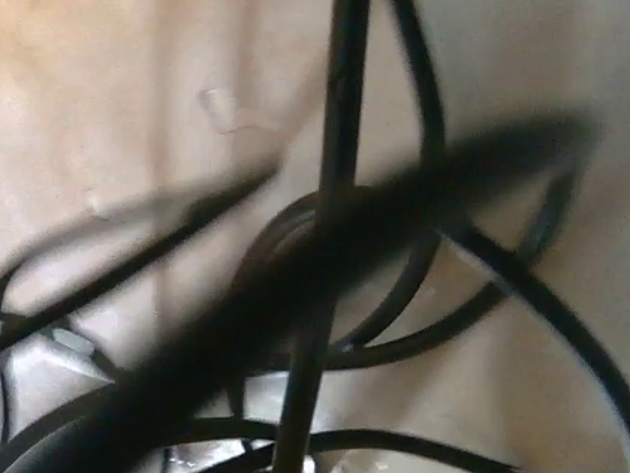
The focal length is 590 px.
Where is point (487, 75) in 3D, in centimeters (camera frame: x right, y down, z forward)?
(2.0, -1.9, 7.2)

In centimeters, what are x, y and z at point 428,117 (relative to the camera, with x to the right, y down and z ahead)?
(1.4, -1.5, 7.8)

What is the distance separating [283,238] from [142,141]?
3.7 centimetres

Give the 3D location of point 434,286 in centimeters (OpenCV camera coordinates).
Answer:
(1.7, 0.7, 8.6)

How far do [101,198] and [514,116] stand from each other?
3.66 inches

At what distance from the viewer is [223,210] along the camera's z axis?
10.7 cm

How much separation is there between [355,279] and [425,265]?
1.1 cm

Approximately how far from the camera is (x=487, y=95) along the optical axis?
7.3 cm

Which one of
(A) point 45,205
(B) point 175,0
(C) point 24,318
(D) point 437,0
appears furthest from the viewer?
(C) point 24,318

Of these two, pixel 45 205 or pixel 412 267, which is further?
pixel 45 205

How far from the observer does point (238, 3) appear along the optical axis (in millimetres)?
89

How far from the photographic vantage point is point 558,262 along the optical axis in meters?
0.07

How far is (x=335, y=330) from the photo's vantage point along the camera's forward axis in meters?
0.10

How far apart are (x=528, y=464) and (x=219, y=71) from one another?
0.08m

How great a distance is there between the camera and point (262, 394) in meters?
0.12

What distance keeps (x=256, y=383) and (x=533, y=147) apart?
72 millimetres

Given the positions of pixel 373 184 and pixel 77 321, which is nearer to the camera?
pixel 373 184

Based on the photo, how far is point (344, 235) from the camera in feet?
0.28

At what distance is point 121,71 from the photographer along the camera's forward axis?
0.11 metres

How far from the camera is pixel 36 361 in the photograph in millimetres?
191

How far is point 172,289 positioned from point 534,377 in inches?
3.00

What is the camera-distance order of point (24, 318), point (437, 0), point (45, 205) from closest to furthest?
1. point (437, 0)
2. point (45, 205)
3. point (24, 318)

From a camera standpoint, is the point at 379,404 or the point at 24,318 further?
the point at 24,318
